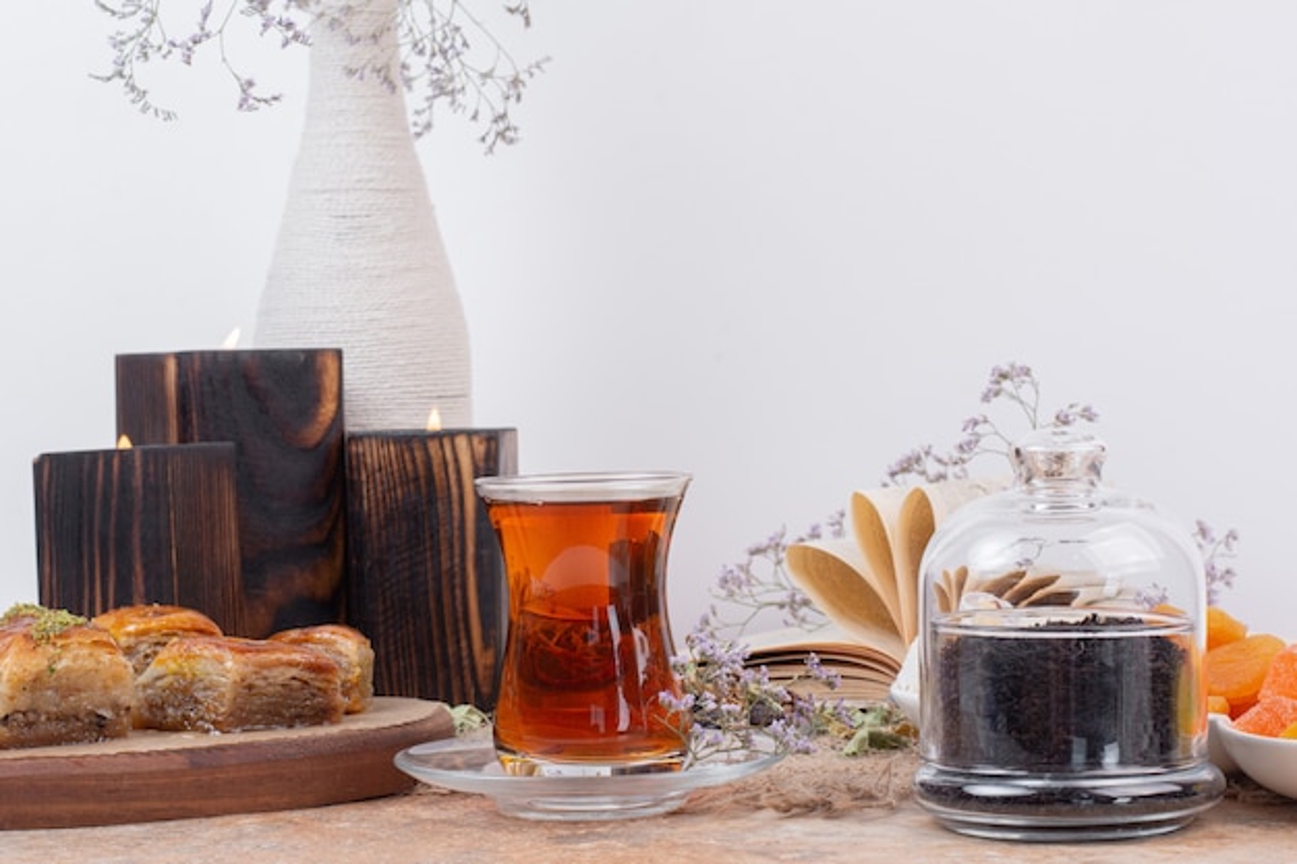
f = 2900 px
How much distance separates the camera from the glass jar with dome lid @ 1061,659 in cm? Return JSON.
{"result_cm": 85.0}
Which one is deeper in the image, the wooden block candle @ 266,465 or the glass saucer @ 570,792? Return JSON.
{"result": "wooden block candle"}
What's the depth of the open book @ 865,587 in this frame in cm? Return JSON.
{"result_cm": 113.6}
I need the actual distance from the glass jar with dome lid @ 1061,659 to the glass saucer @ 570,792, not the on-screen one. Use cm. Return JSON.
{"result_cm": 15.4}
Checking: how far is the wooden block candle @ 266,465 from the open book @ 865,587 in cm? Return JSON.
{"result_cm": 24.0}
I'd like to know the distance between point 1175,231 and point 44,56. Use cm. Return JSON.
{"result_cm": 53.0}
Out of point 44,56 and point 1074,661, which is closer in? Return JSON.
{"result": "point 1074,661"}
